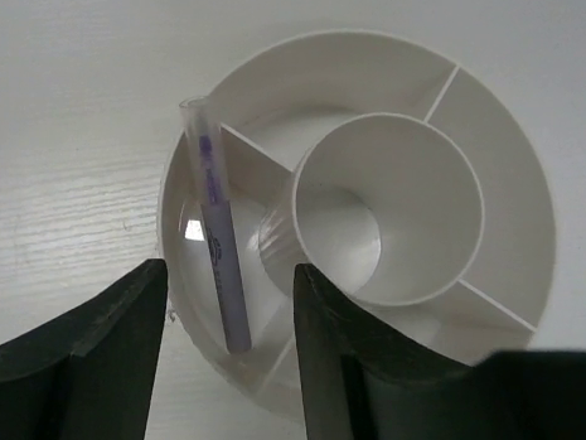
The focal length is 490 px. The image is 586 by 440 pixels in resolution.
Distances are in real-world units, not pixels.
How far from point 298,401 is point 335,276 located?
8.5cm

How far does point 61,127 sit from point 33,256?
0.232 ft

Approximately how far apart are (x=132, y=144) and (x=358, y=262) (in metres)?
0.135

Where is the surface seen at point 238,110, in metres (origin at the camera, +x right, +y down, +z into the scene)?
(-0.021, -0.043, 0.192)

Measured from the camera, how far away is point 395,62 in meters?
0.194

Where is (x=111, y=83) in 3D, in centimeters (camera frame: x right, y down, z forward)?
(-10.1, -7.6, 26.5)

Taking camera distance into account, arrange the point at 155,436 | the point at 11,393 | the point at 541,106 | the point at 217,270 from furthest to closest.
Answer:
the point at 541,106
the point at 155,436
the point at 217,270
the point at 11,393

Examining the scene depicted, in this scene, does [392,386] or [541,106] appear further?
[541,106]

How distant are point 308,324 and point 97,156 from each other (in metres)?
0.187

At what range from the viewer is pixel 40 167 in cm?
25.1

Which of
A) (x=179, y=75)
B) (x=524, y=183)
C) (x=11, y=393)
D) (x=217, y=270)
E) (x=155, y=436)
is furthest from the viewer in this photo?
(x=179, y=75)

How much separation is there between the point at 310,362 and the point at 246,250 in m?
0.145

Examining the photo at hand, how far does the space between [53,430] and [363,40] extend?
6.65 inches

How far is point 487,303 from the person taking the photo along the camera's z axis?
0.181 m

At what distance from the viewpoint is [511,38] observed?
1.024 feet

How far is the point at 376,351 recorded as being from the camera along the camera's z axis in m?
0.083

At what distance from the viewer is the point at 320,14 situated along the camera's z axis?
0.293 metres

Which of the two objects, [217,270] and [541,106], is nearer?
[217,270]

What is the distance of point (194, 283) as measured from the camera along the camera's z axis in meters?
0.172

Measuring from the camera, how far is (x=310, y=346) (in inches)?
4.37

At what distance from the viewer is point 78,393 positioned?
7.3cm

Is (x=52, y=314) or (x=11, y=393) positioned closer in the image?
(x=11, y=393)

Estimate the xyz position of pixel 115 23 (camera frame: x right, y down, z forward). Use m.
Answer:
(-0.101, -0.112, 0.271)
